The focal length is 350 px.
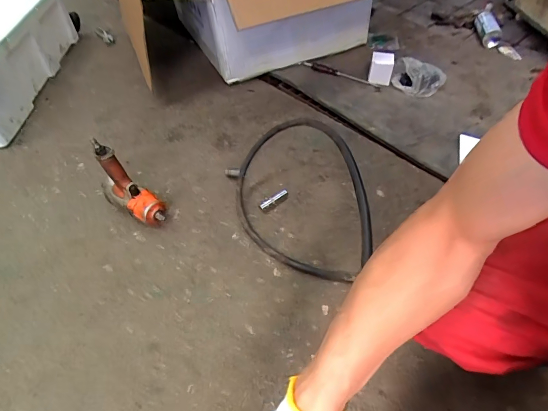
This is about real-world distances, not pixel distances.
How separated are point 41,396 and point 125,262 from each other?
0.276 meters

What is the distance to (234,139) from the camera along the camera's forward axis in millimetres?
1048

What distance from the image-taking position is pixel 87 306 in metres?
0.725

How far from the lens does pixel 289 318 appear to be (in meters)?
0.689

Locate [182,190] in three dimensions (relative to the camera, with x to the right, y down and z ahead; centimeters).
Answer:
(-24.0, -4.1, 91.8)

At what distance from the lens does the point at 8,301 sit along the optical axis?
0.741 meters

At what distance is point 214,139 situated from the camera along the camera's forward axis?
1045 mm

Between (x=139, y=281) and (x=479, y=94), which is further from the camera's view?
(x=479, y=94)

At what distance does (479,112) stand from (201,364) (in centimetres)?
100.9

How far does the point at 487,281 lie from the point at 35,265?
2.878 ft

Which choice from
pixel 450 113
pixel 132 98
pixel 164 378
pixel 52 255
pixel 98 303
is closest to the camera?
pixel 164 378

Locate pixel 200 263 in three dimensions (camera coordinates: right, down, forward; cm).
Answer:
(-16.2, 12.9, 77.5)

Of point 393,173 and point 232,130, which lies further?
point 232,130

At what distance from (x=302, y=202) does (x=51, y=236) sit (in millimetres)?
613

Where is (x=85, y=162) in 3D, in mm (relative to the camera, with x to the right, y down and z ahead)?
(-531, -121, 982)

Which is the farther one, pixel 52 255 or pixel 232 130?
pixel 232 130

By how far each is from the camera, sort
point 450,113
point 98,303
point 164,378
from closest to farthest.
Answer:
point 164,378 → point 98,303 → point 450,113

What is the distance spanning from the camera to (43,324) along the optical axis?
705 millimetres

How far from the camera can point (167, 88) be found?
1.170 m

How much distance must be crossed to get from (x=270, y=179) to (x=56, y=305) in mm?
555

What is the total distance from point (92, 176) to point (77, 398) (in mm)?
559

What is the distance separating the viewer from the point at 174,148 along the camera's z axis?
1.019 meters

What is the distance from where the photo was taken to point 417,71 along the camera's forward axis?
3.505 ft
